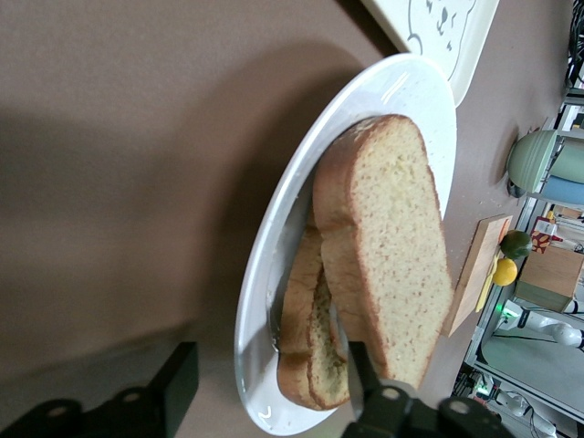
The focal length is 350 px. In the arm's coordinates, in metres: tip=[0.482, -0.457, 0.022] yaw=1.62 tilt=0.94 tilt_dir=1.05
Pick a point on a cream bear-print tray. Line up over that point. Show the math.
Cream bear-print tray: pixel (444, 31)
Spot straight below the gripper: (267, 353)
Gap right in the picture ≈ 0.216 m
Gap up in the picture ≈ 0.125 m
Picture right, in the arm's axes = (cos(yaw), sin(yaw)) = (cos(1.62), sin(1.62)) = (-0.049, 0.999)
Picture up, in the arm's axes = (-sin(yaw), cos(yaw)) = (-0.999, -0.049)
Move = gap right · picture right + gap up · picture up = 0.216 · (-0.049, 0.999) + 0.125 · (-0.999, -0.049) = (-0.135, 0.210) m
Target = tip + move = (0.482, -0.457) + (-0.135, 0.210) = (0.347, -0.247) m
Length of the move = √((-0.135)² + 0.210²) = 0.250 m
Lined up before moving (within 0.02 m)? 0.250 ≥ 0.02, so no
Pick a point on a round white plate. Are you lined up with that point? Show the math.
Round white plate: pixel (404, 84)
Spot straight below the gripper: (267, 353)
Gap right in the picture ≈ 0.104 m
Gap up in the picture ≈ 0.105 m
Picture right, in the arm's axes = (cos(yaw), sin(yaw)) = (cos(1.62), sin(1.62)) = (-0.049, 0.999)
Picture up, in the arm's axes = (-sin(yaw), cos(yaw)) = (-0.999, -0.049)
Move = gap right · picture right + gap up · picture up = 0.104 · (-0.049, 0.999) + 0.105 · (-0.999, -0.049) = (-0.110, 0.099) m
Target = tip + move = (0.482, -0.457) + (-0.110, 0.099) = (0.372, -0.358) m
Length of the move = √((-0.110)² + 0.099²) = 0.148 m
Lined up (within 0.02 m)? 0.148 ≥ 0.02, so no
